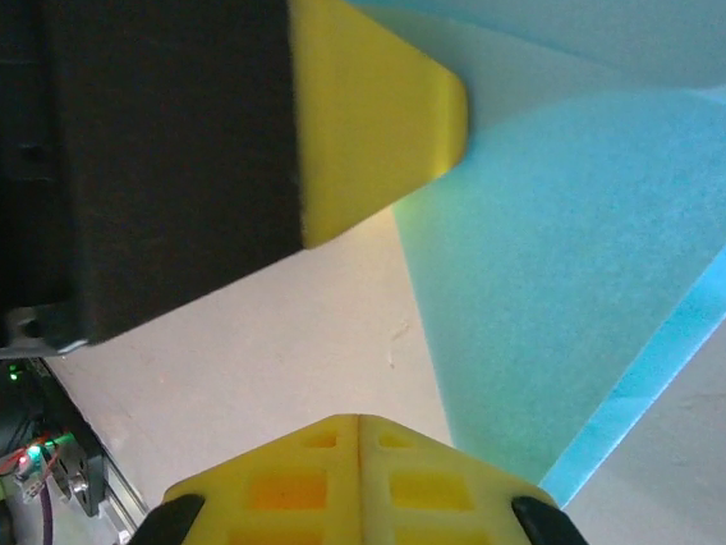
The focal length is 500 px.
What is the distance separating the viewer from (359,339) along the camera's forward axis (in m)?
0.128

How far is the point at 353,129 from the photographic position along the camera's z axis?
0.227ft

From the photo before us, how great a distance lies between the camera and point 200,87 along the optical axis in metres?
0.062

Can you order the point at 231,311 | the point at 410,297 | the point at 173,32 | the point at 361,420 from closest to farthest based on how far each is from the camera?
the point at 173,32 < the point at 361,420 < the point at 410,297 < the point at 231,311

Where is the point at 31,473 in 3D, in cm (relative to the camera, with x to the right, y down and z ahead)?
(-24.8, 15.0, 36.9)

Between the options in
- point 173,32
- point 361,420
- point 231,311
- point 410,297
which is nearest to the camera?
point 173,32

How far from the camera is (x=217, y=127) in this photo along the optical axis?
2.49 inches

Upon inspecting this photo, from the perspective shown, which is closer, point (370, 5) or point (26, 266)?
point (26, 266)

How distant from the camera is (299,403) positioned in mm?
153

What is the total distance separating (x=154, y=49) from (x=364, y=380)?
9.4cm

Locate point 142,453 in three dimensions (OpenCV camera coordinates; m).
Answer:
(-0.117, 0.096, 0.265)

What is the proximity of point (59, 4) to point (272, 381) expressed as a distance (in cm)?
12.3

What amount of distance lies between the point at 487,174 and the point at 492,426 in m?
0.053

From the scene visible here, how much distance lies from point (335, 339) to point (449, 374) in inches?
1.37

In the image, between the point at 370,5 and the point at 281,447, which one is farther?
the point at 370,5

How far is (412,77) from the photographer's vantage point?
0.253ft

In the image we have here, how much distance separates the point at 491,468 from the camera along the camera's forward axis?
7.2 centimetres

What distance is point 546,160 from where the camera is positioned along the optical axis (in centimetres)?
8.5

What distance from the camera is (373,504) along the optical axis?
6.3 cm

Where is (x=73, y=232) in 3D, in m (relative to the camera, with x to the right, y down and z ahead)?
(-0.037, -0.005, 0.064)

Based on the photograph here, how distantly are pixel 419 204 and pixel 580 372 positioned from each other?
4.4 centimetres
